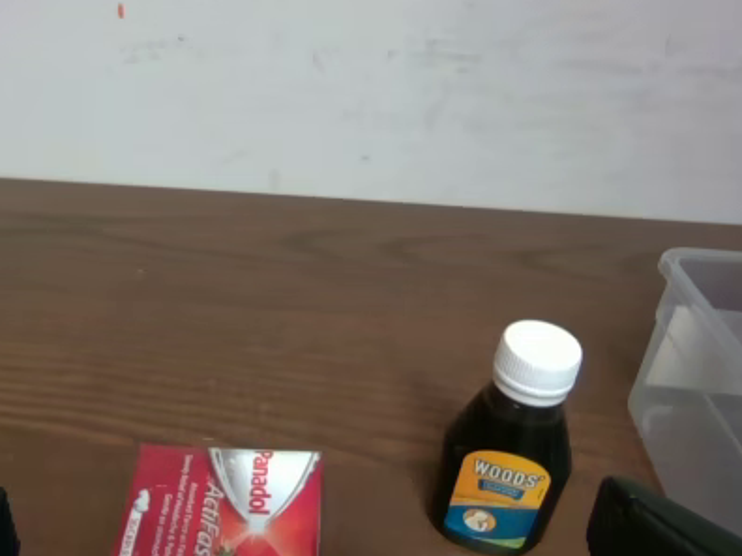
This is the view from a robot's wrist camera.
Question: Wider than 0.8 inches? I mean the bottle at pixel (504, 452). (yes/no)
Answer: Yes.

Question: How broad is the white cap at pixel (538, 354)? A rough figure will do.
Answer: 1 inch.

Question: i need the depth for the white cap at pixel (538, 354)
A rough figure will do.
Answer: 9 inches.

